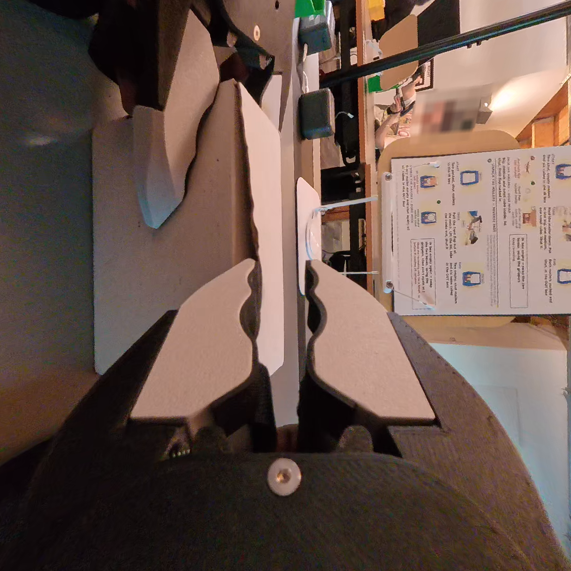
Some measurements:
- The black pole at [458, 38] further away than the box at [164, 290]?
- yes
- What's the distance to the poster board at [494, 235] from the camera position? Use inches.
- 19.5 in
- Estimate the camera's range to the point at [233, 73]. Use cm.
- 17.6 cm
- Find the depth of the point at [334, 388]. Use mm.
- 70 mm
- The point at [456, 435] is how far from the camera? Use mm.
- 61 mm
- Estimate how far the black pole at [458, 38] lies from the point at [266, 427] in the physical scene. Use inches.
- 69.9 in
